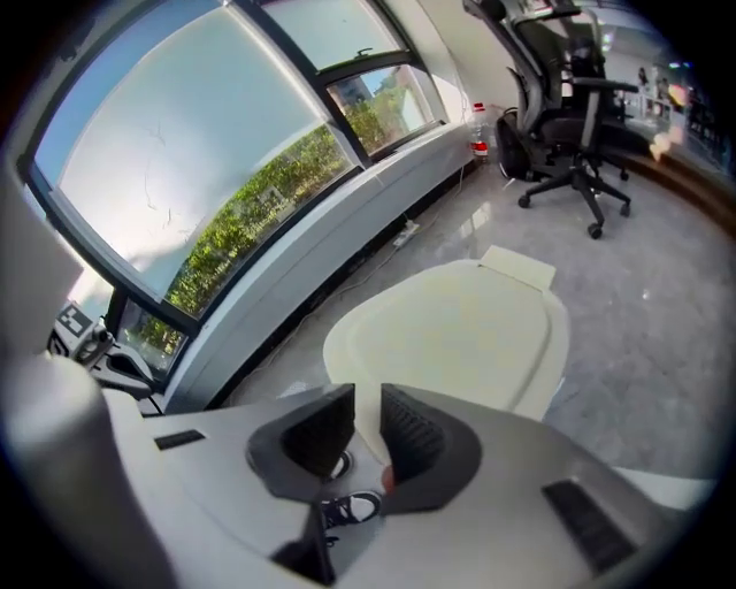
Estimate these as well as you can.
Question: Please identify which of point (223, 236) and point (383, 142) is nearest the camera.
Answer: point (223, 236)

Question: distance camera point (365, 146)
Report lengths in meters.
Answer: around 0.992 m

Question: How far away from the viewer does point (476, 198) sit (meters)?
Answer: around 0.874 m

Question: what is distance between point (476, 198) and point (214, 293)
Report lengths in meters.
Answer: around 1.801 m

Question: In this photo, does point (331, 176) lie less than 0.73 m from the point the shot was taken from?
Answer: no

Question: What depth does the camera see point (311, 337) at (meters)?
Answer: around 0.911 m

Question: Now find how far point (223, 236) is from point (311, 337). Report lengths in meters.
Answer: around 0.842 m

